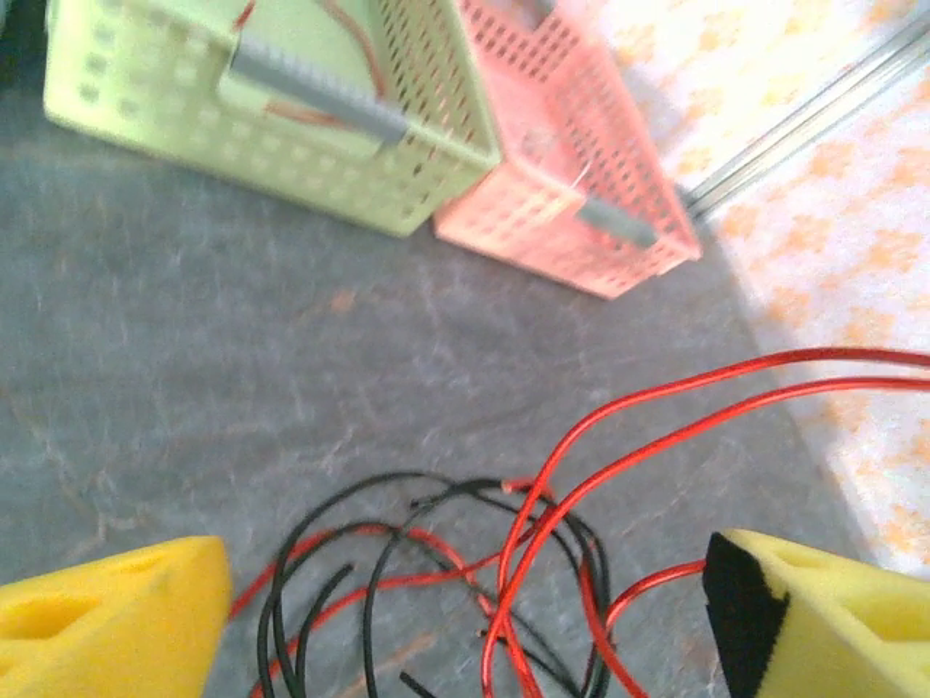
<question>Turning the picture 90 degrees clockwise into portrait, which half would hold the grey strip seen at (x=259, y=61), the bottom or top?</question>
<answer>top</answer>
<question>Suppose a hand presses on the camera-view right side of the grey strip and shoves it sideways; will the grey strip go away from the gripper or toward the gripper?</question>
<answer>away from the gripper</answer>
